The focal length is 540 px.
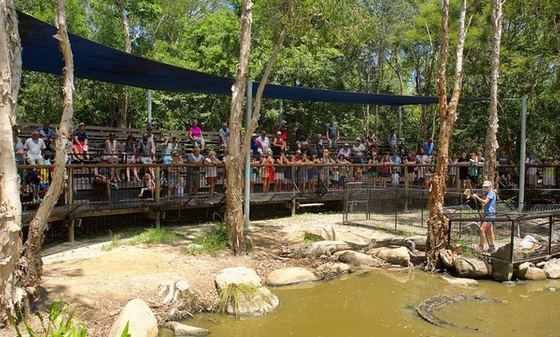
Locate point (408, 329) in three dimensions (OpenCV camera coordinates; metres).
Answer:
(1.52, 1.90, 6.34)

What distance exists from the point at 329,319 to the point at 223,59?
1595 cm

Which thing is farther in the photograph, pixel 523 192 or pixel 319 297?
pixel 523 192

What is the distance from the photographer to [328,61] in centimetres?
2159

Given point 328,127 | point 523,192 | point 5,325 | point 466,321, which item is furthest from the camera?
point 328,127

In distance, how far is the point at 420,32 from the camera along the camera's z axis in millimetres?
21888

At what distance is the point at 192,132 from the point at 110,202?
5878mm

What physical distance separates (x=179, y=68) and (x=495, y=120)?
24.3 ft

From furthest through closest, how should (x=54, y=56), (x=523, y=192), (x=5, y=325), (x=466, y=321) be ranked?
(x=523, y=192)
(x=54, y=56)
(x=466, y=321)
(x=5, y=325)

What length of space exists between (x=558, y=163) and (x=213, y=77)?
11881mm

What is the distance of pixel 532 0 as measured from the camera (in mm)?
11913

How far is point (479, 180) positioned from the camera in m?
15.3

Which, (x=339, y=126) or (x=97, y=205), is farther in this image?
(x=339, y=126)

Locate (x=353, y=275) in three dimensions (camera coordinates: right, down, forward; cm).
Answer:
(121, 175, 876)

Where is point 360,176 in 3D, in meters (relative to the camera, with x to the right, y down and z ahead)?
(2.05, 0.20, 13.54)

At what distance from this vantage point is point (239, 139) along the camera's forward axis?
28.9 ft

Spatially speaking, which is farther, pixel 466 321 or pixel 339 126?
pixel 339 126

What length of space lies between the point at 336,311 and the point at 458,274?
2.82m

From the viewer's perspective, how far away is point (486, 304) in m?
7.41

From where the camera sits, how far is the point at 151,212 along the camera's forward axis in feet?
33.6

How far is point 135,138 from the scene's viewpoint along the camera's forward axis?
1370 cm

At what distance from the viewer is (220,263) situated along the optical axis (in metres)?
8.33

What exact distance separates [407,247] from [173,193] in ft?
15.0
